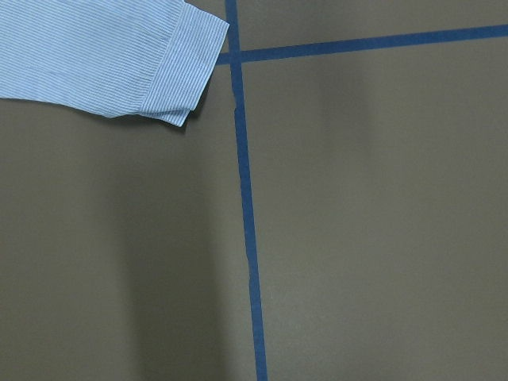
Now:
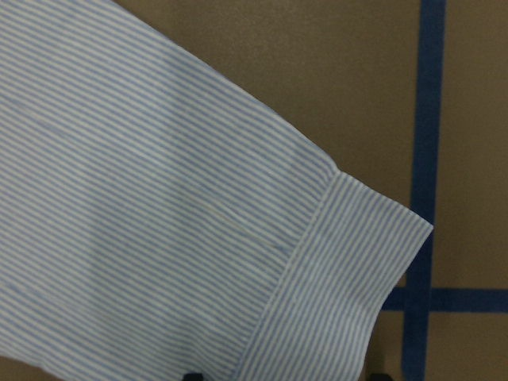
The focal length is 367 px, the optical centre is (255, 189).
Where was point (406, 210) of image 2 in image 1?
[216, 17]
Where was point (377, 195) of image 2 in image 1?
[202, 12]
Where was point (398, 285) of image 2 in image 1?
[223, 51]
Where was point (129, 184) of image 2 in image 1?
[99, 22]
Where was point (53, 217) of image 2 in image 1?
[69, 41]
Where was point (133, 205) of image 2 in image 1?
[102, 31]
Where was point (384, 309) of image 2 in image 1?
[219, 64]
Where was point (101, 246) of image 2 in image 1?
[90, 51]
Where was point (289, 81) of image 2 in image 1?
out of view
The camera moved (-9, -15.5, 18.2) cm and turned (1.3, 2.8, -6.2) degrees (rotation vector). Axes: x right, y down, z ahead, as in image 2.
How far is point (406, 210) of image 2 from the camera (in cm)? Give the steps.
In image 1: (216, 17)
Lens distortion: small
With the camera's turn undone = (216, 17) rotated by (-1.3, -2.8, 6.2) degrees = (217, 22)
Disparity in x = 217 - 406 = -189 px
Pixels from centre = 217 - 255 = -38 px
Depth = (focal length × move right - pixels from centre × move ahead) / disparity = (367 × (-9) - (-38) × 18.2) / (-189) = (-3303 - (-691.6)) / (-189) = -2611.4 / (-189) = 13.8 cm
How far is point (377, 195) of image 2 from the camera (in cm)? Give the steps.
In image 1: (202, 12)
Lens distortion: small
With the camera's turn undone = (202, 12) rotated by (-1.3, -2.8, 6.2) degrees = (203, 15)
Disparity in y = 15 - 195 = -180 px
Pixels from centre = 15 - 189 = -174 px
Depth = (focal length × move down - pixels from centre × move ahead) / disparity = (367 × (-15.5) - (-174) × 18.2) / (-180) = (-5688.5 - (-3166.8)) / (-180) = -2521.7 / (-180) = 14.0 cm
